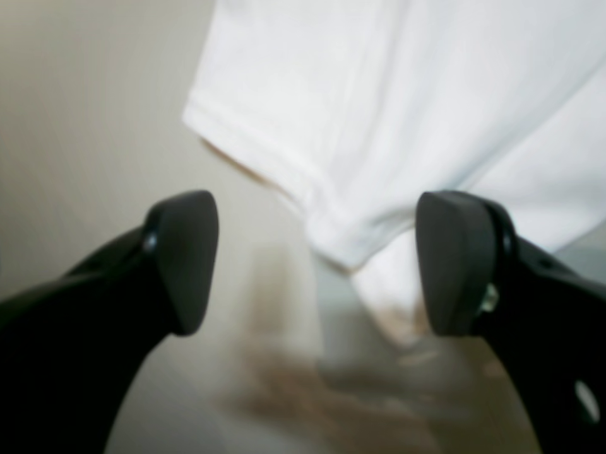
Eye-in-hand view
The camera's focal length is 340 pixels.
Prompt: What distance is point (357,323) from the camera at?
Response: 7.4 inches

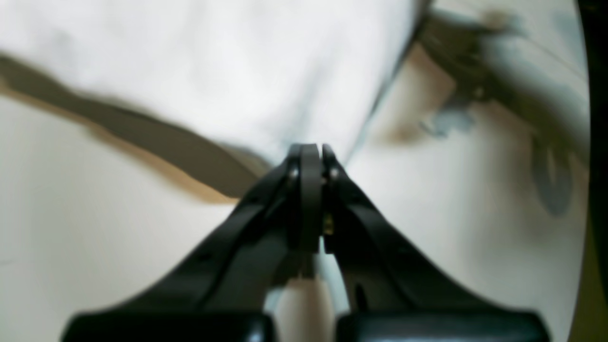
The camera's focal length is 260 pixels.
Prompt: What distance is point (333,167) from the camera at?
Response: 4.1 inches

